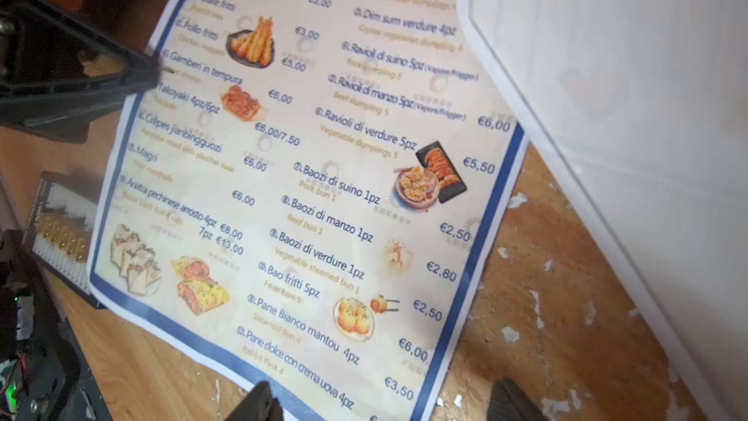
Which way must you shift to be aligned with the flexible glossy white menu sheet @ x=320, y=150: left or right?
left
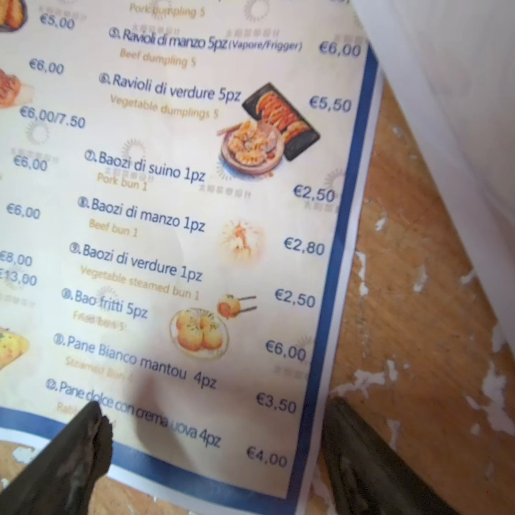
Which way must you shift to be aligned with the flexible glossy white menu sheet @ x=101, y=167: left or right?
left
